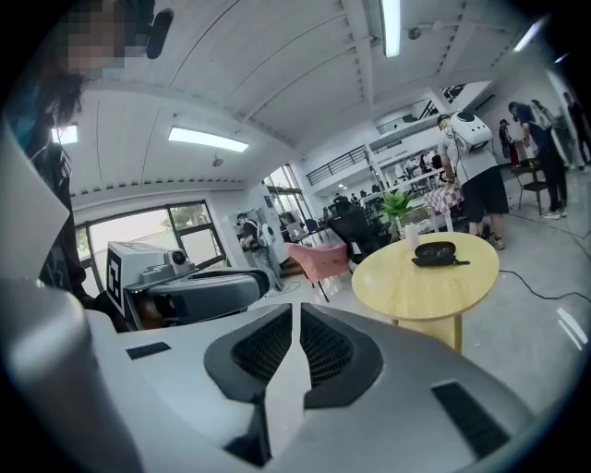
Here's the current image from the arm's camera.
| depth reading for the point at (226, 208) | 3.33 meters |
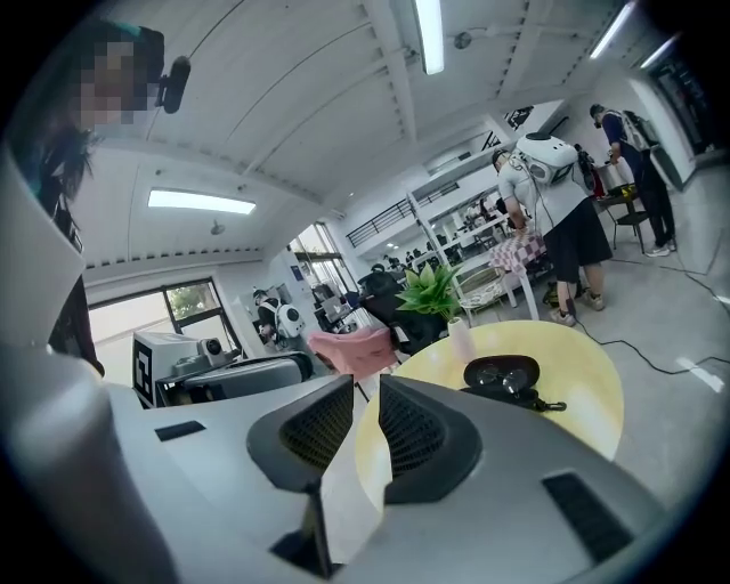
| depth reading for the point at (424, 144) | 2.22 meters |
